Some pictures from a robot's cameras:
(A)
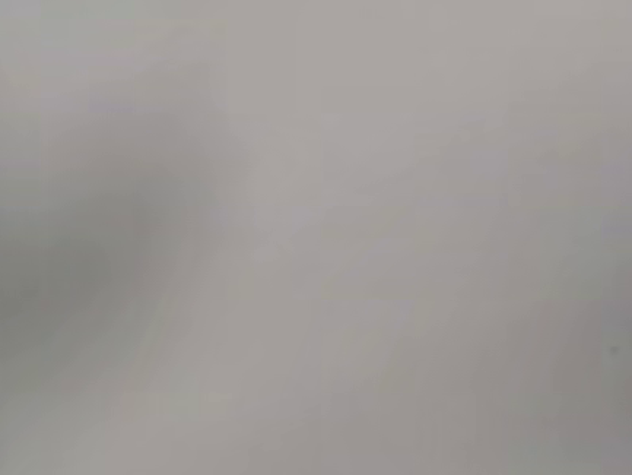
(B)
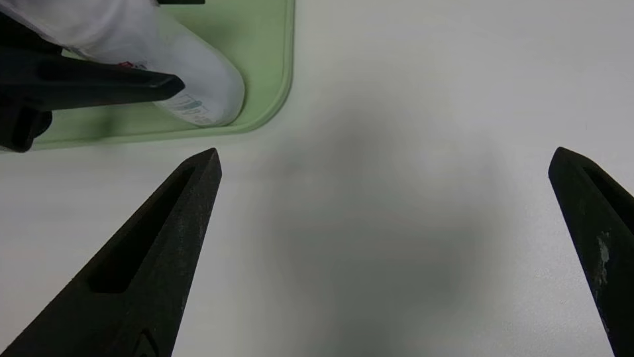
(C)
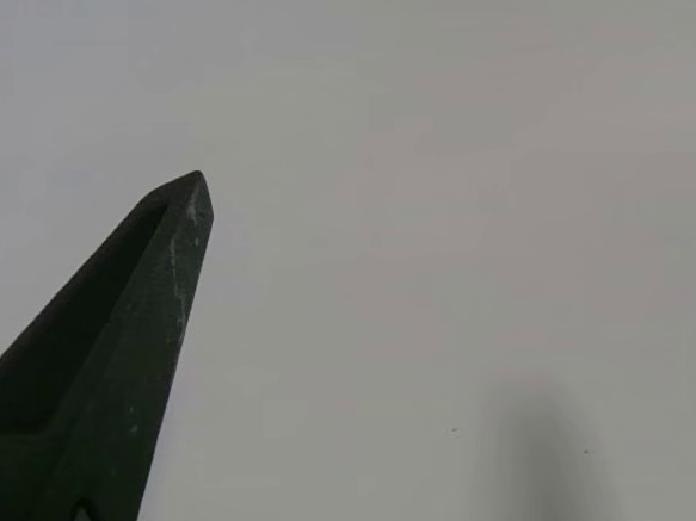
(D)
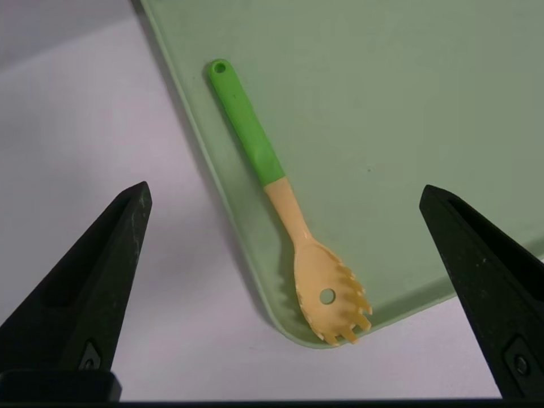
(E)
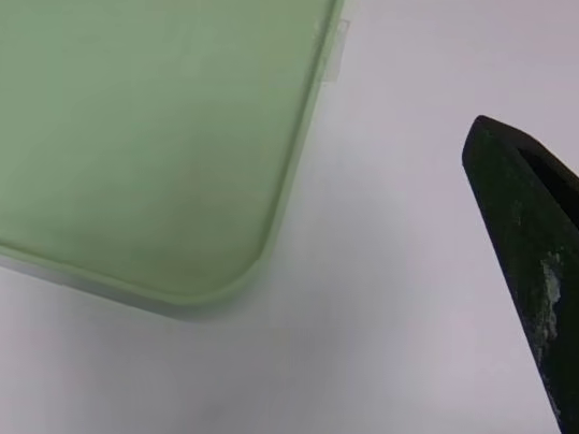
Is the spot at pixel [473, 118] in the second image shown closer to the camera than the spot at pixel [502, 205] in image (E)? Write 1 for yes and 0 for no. 0
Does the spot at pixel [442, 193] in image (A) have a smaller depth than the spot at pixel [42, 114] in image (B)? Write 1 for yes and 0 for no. 0
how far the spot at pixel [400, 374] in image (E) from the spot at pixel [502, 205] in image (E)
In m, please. Around 0.149 m
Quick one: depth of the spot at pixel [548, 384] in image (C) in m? Around 0.198 m
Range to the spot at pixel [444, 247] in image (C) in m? Around 0.239 m
